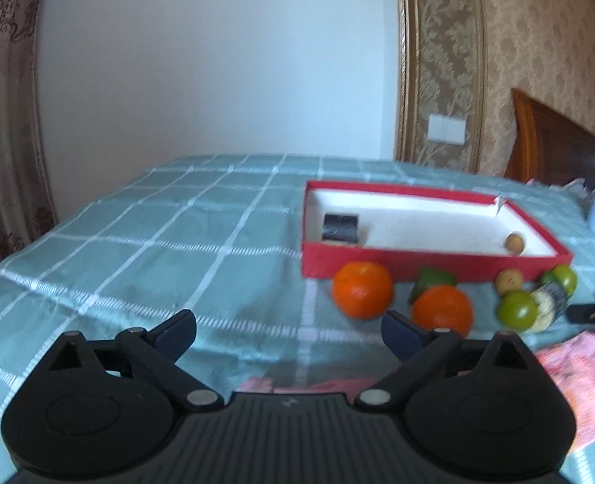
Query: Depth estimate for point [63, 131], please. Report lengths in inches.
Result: About 28 in from the camera.
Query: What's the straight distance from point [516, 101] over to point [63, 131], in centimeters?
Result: 174 cm or so.
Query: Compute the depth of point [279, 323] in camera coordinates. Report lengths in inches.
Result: Roughly 8 in.
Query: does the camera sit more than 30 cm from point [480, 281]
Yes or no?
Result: No.
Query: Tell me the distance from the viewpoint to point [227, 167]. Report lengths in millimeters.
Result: Depth: 587 mm.
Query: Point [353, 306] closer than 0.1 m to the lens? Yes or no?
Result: No.
